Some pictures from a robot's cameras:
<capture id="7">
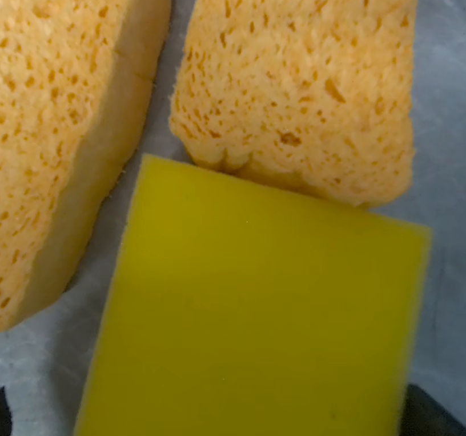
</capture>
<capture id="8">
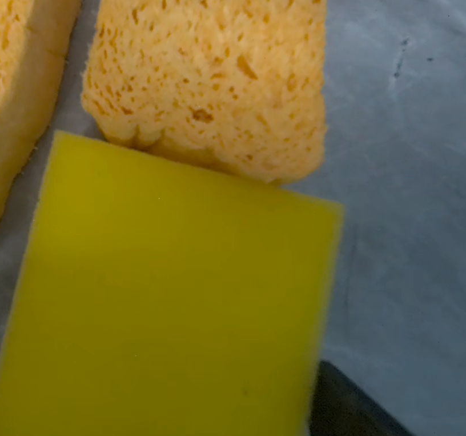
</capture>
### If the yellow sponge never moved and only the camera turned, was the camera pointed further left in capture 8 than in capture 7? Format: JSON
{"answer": "no"}

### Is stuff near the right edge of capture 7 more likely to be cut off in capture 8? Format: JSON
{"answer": "no"}

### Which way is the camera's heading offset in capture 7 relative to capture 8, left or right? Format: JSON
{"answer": "left"}

